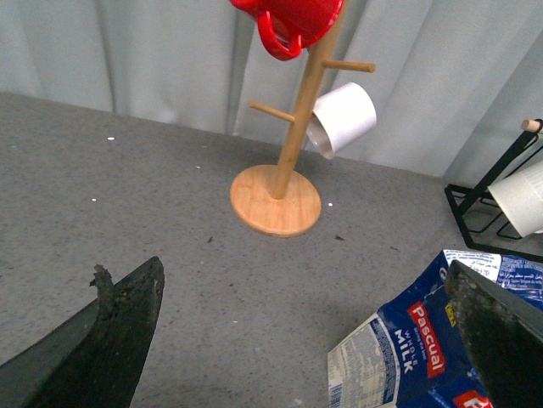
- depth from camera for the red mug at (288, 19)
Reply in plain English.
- The depth at the red mug at (288, 19) is 25.6 cm.
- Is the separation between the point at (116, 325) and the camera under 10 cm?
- yes
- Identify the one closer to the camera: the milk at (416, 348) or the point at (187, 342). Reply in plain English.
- Between the milk at (416, 348) and the point at (187, 342), the one closer to the camera is the milk at (416, 348).
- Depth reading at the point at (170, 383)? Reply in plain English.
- The depth at the point at (170, 383) is 30.0 cm.
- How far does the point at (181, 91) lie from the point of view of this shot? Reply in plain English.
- From where the picture was taken, the point at (181, 91) is about 51.5 cm away.
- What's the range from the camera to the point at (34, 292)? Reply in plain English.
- From the look of it, the point at (34, 292) is 32.6 cm from the camera.
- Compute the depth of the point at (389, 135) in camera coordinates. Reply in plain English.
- The depth at the point at (389, 135) is 56.4 cm.
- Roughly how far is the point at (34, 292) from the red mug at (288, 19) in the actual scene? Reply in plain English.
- The estimated distance from the red mug at (288, 19) to the point at (34, 292) is 33.9 cm.
